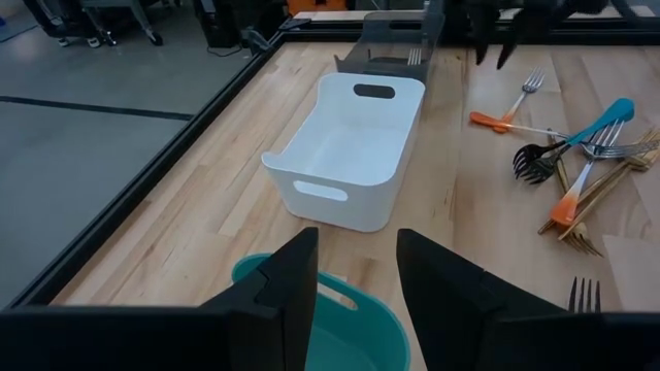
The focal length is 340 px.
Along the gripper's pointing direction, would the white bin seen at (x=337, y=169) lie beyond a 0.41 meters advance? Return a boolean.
False
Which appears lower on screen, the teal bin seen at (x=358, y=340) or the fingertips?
The teal bin seen at (x=358, y=340)
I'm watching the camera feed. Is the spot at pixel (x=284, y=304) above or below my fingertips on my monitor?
Below
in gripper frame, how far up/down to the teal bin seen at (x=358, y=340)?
Down by 5.9 inches
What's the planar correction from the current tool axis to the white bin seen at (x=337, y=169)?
Left by 0.2 inches / down by 2.7 inches
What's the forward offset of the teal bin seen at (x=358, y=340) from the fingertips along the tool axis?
4.4 inches
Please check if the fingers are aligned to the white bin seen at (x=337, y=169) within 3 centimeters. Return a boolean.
False
